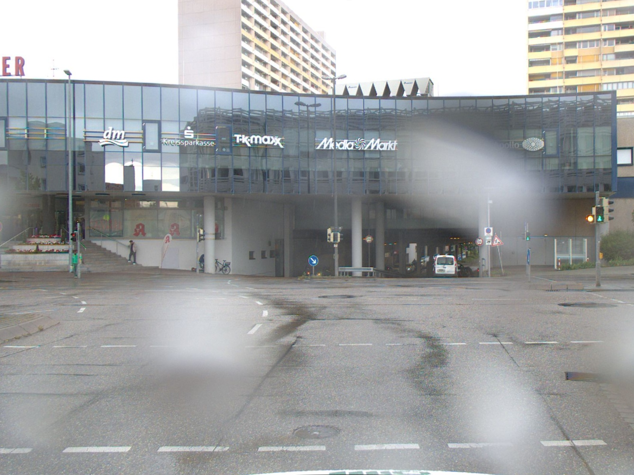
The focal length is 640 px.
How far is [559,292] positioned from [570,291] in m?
0.60

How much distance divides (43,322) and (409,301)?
9206 millimetres

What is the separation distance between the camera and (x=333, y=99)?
4701 centimetres

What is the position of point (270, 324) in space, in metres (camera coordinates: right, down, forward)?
(-0.90, 1.62, 12.47)

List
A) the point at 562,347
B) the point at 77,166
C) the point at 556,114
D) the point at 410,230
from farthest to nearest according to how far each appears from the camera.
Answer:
the point at 410,230
the point at 556,114
the point at 77,166
the point at 562,347

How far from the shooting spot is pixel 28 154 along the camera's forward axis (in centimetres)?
4246

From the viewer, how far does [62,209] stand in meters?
49.1

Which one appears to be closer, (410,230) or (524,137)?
(524,137)

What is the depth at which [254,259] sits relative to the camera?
53.9 metres

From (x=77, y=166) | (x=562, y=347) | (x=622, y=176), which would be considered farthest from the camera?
(x=622, y=176)

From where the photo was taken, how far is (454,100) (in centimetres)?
4723

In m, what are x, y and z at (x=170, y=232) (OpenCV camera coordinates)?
(-11.01, -0.37, 48.81)

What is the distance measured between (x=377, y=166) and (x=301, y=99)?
7.27 m

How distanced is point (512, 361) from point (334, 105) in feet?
117

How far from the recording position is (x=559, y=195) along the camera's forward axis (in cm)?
4970

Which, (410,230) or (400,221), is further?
(410,230)

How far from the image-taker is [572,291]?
20.2 meters

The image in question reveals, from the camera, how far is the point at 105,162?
42971 millimetres

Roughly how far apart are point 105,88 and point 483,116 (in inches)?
1053

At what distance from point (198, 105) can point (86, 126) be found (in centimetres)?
737

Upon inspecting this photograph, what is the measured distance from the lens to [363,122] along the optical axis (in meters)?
47.1

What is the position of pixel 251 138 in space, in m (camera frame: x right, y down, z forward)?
(-4.62, -6.62, 45.06)

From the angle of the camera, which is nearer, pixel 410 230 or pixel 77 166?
pixel 77 166
